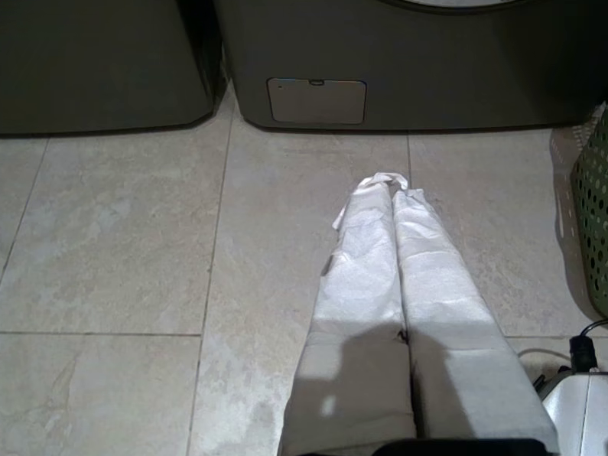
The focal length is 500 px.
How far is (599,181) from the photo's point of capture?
712 millimetres

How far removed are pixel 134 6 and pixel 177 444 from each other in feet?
1.96

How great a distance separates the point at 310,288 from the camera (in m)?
0.79

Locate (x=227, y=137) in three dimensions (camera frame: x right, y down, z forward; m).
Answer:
(-0.138, -0.167, 0.921)

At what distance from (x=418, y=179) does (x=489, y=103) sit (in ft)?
0.58

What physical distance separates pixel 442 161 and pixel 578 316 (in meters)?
0.34

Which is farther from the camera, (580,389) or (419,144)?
(419,144)

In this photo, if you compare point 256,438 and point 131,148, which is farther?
point 131,148

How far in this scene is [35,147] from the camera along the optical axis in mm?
926

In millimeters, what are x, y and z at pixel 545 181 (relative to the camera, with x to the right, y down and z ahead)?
(432, -83, 849)

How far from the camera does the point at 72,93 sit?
32.34 inches

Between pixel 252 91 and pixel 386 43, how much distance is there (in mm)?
236

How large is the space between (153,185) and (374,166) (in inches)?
15.30

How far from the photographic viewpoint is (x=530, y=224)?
81.3 centimetres

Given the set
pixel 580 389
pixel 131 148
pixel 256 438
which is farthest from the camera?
pixel 131 148

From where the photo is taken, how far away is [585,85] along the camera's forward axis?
793mm

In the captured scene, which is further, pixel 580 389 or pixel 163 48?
pixel 163 48

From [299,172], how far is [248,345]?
313mm

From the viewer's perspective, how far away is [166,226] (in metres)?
0.84

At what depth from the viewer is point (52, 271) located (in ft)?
2.69

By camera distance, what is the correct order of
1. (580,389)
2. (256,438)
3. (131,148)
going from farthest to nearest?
1. (131,148)
2. (256,438)
3. (580,389)

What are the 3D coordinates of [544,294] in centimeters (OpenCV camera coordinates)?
(38.4, 10.5, 75.7)

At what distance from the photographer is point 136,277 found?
2.651 ft
